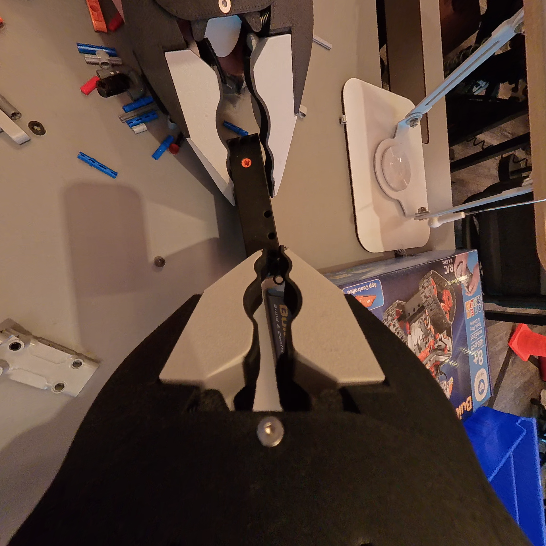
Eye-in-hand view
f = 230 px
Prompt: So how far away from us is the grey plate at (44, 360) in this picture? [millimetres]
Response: 148 mm

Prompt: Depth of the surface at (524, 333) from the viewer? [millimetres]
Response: 2260 mm

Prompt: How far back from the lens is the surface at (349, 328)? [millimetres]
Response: 79 mm

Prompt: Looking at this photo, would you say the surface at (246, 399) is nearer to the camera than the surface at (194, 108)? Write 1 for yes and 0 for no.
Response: 0

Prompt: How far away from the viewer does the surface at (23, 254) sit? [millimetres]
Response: 149 mm

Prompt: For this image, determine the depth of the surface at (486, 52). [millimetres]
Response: 227 mm

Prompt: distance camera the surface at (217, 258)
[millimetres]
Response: 211 mm

